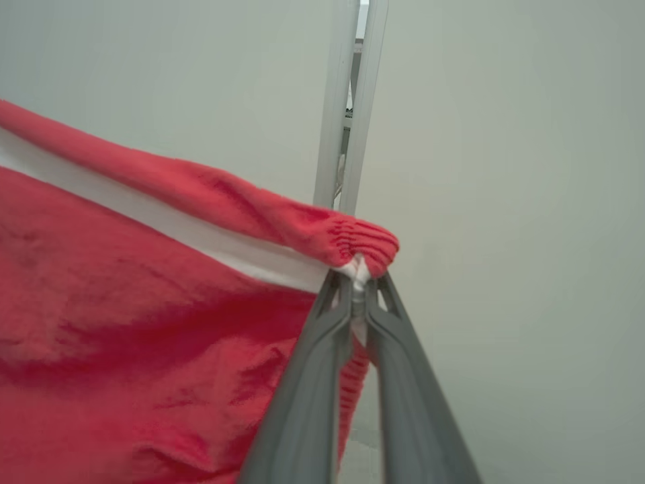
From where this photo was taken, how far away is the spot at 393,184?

0.549 m

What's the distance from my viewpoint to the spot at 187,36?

0.626 m

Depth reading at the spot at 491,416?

0.584 m

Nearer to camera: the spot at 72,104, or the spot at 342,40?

the spot at 342,40

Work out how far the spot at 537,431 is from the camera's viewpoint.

0.562 m

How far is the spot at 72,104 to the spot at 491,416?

1.072 m

